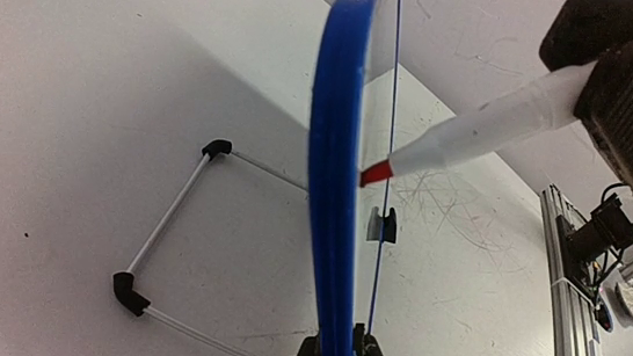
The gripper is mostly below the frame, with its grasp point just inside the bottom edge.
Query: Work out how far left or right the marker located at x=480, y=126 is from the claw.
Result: right 2.3 cm
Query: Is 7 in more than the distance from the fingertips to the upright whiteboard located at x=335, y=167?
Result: yes
